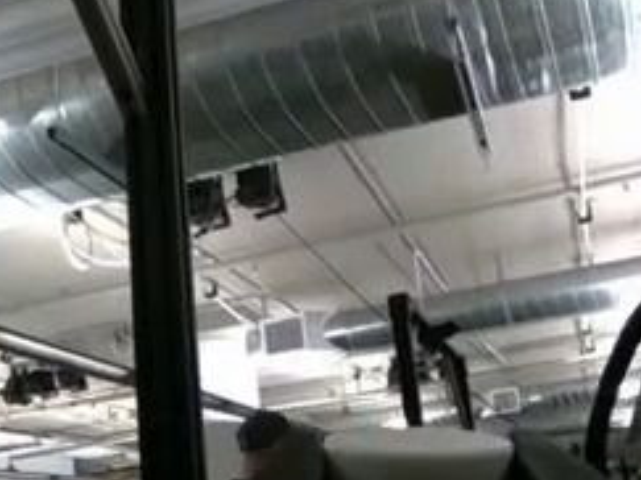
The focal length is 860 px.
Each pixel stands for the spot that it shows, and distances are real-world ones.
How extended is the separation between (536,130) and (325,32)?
1476mm

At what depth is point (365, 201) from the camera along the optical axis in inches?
165.22

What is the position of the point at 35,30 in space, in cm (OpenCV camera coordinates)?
(-75.0, -54.8, 234.6)

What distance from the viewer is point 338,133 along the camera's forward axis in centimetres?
284.6

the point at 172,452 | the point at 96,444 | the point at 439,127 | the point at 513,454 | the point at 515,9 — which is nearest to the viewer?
the point at 513,454

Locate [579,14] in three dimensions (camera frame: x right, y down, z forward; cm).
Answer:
(71.9, -62.1, 243.3)

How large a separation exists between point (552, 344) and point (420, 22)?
3446mm

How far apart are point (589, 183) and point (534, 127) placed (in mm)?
702

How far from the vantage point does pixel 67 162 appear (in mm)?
2932

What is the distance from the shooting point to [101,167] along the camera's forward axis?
2946 millimetres

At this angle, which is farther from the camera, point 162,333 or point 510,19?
point 510,19

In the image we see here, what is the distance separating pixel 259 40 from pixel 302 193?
4.849 feet

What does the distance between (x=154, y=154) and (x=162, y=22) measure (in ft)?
0.40

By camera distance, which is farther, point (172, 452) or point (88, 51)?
point (88, 51)

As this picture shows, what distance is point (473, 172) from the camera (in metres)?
4.06

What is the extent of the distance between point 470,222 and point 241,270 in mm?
1268

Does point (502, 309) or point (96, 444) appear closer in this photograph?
point (502, 309)

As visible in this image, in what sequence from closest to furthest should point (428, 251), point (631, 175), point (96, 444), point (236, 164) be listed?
point (236, 164)
point (631, 175)
point (428, 251)
point (96, 444)

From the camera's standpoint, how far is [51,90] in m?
2.73

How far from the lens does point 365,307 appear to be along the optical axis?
543.6 cm

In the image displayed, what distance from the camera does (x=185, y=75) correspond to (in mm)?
2706

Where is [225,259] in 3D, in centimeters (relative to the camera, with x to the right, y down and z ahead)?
(-50.3, 11.2, 461.2)

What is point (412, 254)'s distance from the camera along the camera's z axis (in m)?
4.82
